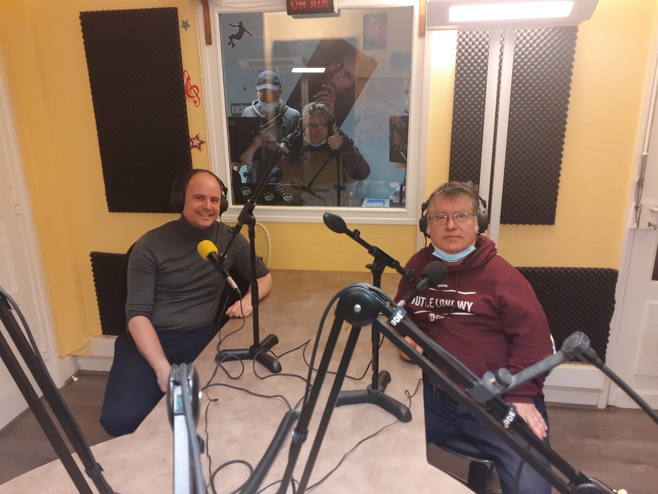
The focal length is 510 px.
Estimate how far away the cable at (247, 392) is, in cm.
158.6
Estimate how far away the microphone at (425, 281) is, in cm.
151.0
